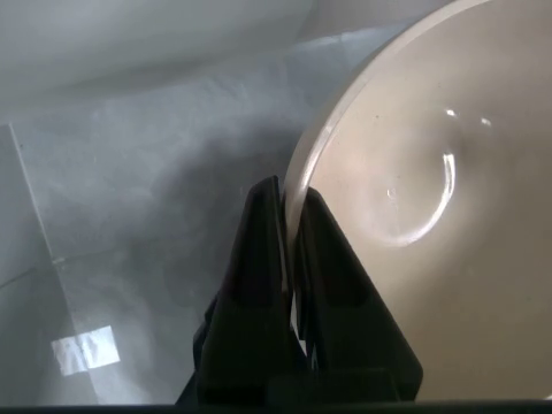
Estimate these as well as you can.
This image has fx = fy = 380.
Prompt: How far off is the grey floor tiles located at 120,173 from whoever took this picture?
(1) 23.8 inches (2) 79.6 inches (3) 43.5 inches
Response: 1

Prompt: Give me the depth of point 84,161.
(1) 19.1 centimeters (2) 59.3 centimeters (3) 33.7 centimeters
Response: 2

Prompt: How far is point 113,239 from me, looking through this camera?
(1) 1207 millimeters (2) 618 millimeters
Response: 2

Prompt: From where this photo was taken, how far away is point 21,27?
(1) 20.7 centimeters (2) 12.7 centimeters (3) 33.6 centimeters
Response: 1

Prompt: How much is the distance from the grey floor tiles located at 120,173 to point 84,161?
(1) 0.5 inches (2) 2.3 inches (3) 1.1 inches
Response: 2

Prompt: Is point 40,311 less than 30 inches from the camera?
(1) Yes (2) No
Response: 1

